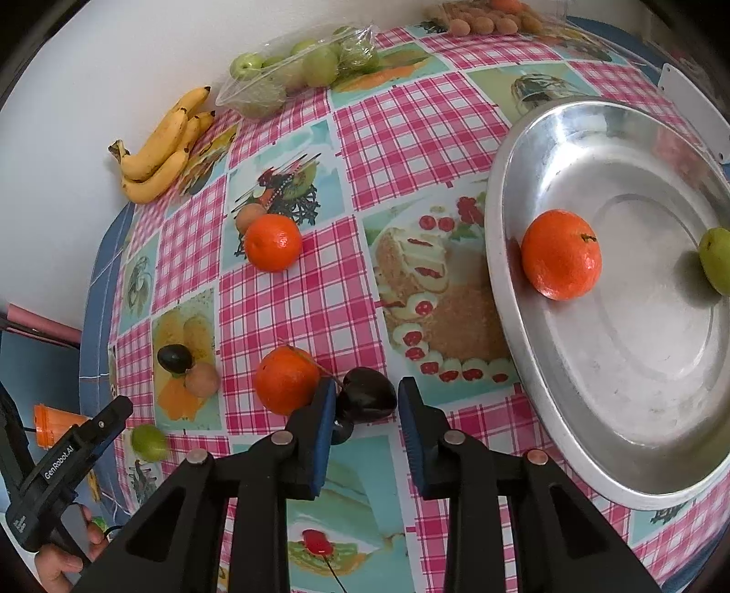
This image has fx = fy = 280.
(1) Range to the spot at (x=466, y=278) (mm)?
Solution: 135 mm
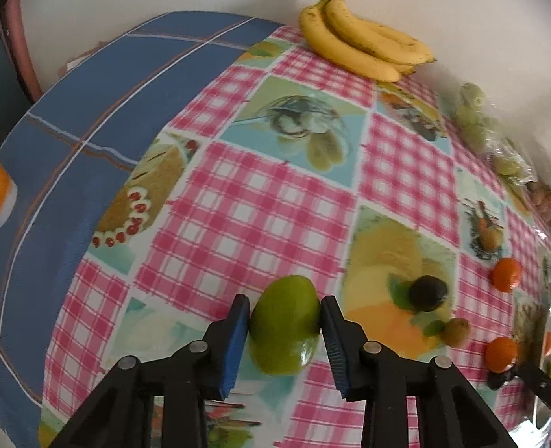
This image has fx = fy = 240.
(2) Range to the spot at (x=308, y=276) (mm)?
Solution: 152 mm
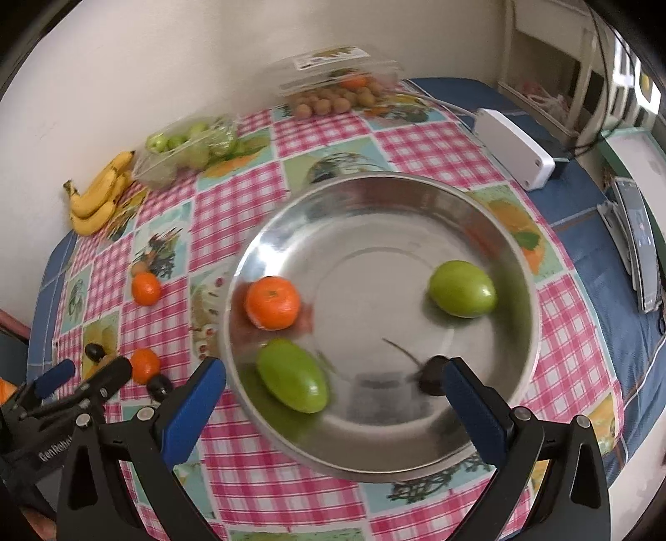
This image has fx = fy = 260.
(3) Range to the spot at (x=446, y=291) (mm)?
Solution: 159 mm
